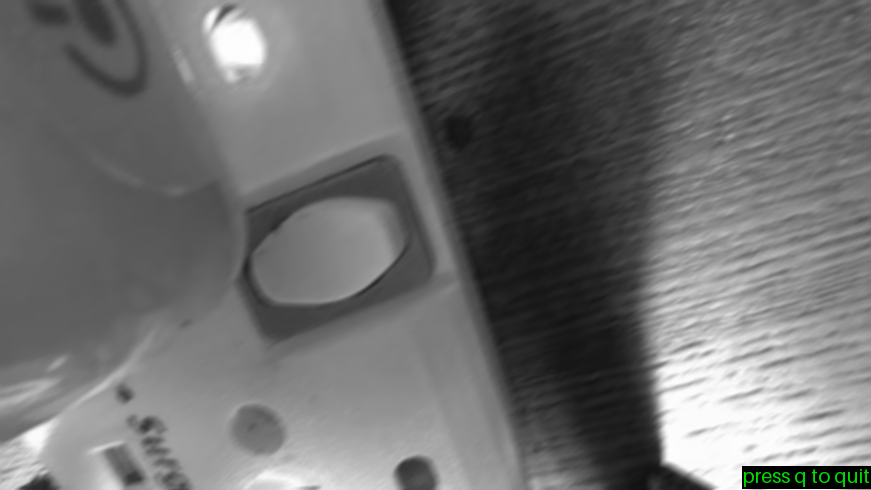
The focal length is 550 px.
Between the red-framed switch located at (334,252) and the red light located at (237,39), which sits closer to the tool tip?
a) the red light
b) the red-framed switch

b

